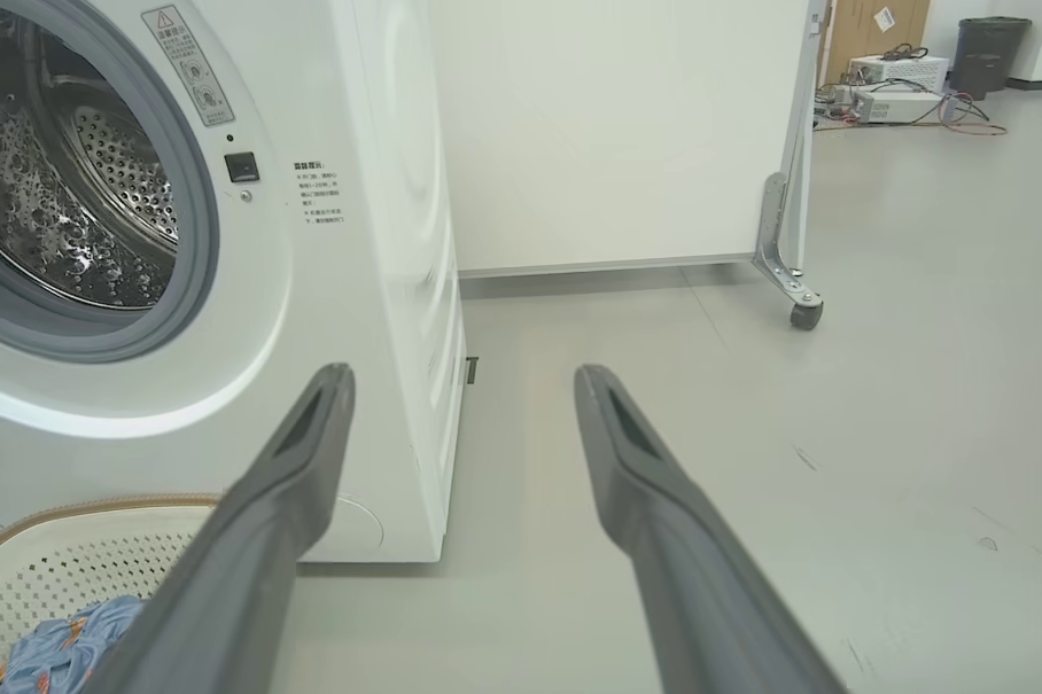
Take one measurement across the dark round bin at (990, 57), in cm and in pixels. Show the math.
Physical size ~ 22.6 cm
Edges: (957, 51), (1013, 62)
Apparent size = sqrt((1013 - 957)**2 + (62 - 51)**2) = 57 px
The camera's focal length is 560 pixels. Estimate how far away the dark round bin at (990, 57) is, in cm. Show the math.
Depth = focal length * physical size / apparent size = 560 * 22.6 / 57 = 222.0 cm
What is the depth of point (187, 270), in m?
0.466
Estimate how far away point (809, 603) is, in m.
0.546
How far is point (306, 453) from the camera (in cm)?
8.8
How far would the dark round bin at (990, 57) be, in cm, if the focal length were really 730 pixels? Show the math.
Depth = focal length * physical size / apparent size = 730 * 22.6 / 57 = 289.4 cm
